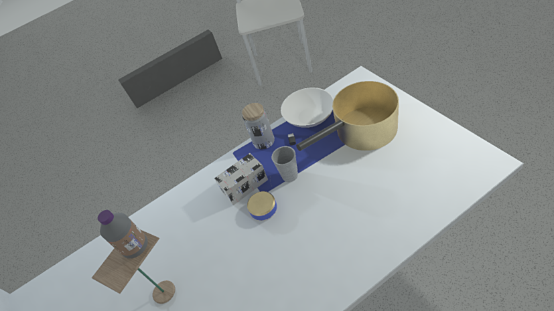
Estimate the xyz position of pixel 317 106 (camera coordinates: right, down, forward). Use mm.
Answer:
(142, -174, 1437)

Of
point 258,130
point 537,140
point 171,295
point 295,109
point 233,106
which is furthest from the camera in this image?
point 233,106

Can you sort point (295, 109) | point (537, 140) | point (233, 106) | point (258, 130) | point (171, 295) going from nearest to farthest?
point (171, 295) < point (258, 130) < point (295, 109) < point (537, 140) < point (233, 106)

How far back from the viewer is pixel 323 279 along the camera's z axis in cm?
103.4

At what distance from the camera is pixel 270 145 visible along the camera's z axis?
1361mm

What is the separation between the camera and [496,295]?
171.2cm

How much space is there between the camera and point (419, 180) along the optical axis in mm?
1157

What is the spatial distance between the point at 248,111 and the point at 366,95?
1.311 ft

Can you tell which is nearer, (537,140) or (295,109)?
(295,109)

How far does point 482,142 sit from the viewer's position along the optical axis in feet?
3.913

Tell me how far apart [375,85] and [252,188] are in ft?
1.685

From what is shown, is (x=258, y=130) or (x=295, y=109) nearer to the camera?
(x=258, y=130)

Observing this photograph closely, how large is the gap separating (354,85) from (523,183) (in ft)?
4.102

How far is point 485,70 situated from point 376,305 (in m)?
1.679

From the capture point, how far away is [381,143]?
1249mm

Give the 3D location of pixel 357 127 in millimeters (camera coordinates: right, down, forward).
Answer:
(237, -83, 1194)

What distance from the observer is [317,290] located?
1018 mm

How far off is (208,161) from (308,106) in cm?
128.1

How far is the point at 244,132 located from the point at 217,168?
52.66 inches

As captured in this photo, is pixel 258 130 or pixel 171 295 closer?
pixel 171 295

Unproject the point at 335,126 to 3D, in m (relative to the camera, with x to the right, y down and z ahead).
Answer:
(0.175, -0.088, 1.203)

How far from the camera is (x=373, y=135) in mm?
1213

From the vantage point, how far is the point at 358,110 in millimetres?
1384
